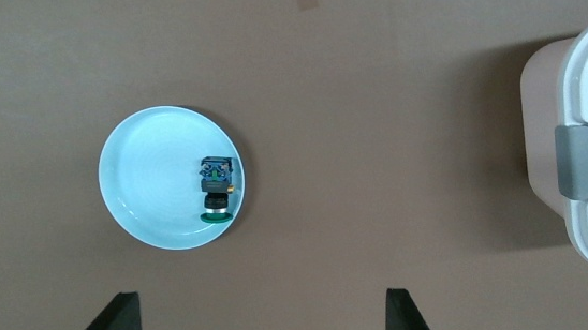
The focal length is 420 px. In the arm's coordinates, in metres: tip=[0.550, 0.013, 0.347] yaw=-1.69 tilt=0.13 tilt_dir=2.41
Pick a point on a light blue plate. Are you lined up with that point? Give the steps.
Light blue plate: pixel (151, 156)
Spot straight below the gripper: (305, 135)
Gap right in the picture ≈ -0.194 m
Gap up in the picture ≈ -0.025 m
Picture right, in the arm's axes = (cos(yaw), sin(yaw)) = (cos(-1.69), sin(-1.69)) = (-0.119, -0.993)
Picture up, in the arm's axes = (-sin(yaw), cos(yaw)) = (0.993, -0.119)
Move = gap right * picture right + gap up * picture up = -0.194 * (-0.119, -0.993) + (-0.025) * (0.993, -0.119) = (-0.002, 0.196) m
Goal = tip + move = (0.550, 0.013) + (-0.002, 0.196) = (0.548, 0.209) m
Distance to move = sqrt((-0.002)^2 + 0.196^2) = 0.196 m
Lined up (within 0.02 m)? 0.196 >= 0.02, so no
